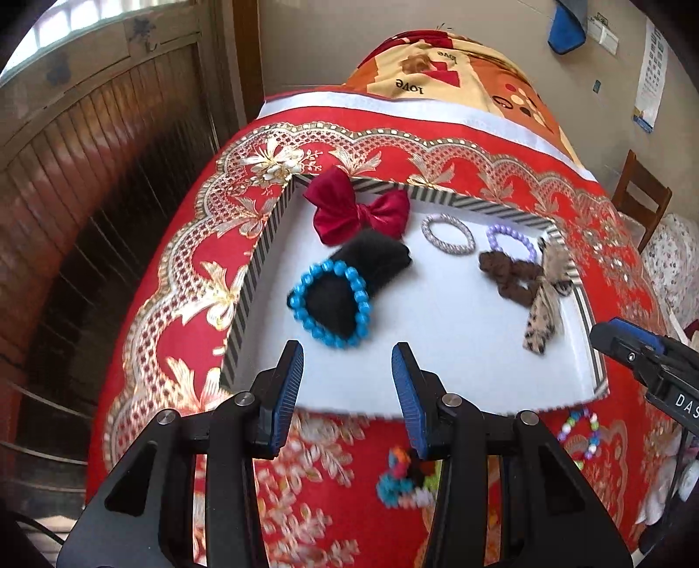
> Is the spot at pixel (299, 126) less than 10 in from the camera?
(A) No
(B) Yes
A
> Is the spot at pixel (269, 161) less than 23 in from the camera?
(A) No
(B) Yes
B
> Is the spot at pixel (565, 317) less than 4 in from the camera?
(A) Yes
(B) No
B
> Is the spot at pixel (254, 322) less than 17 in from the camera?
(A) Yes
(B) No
A
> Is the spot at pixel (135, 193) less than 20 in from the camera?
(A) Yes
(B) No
A
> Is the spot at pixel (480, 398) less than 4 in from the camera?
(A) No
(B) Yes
A
